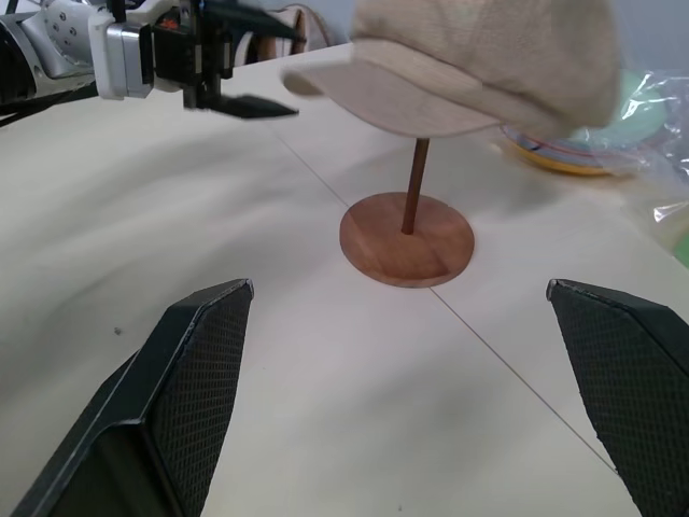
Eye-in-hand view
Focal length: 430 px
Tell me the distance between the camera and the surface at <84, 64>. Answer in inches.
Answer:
~12.1 inches
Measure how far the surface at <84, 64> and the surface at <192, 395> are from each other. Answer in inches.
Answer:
~13.1 inches
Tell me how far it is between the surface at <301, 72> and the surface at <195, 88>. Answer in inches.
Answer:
~3.3 inches
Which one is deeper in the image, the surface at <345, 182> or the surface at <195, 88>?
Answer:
the surface at <345, 182>
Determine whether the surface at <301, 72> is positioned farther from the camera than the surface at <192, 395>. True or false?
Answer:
true
